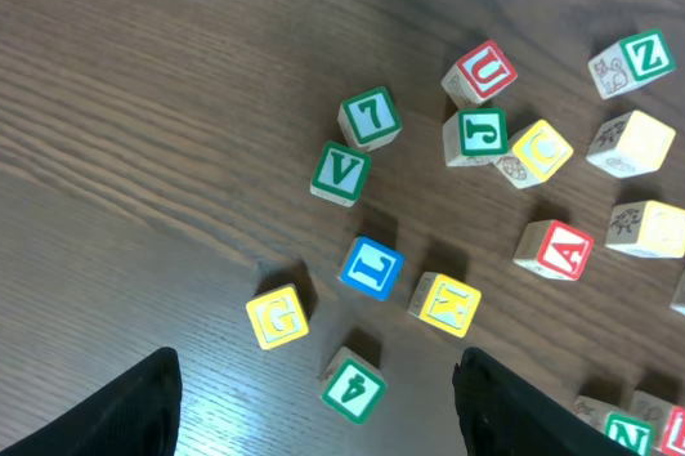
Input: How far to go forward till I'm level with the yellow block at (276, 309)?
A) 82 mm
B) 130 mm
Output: B
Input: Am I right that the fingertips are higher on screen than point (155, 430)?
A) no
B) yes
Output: B
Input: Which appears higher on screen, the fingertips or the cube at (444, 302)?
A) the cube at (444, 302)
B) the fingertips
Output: A
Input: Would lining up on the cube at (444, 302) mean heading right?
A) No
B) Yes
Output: B
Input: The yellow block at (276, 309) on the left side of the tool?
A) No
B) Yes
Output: B
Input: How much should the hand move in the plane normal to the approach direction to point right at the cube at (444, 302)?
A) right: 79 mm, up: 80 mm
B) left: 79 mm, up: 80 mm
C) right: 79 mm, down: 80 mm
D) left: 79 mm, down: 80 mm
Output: C
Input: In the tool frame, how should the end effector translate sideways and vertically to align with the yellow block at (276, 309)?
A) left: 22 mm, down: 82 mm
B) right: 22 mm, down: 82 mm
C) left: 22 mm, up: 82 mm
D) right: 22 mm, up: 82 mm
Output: A
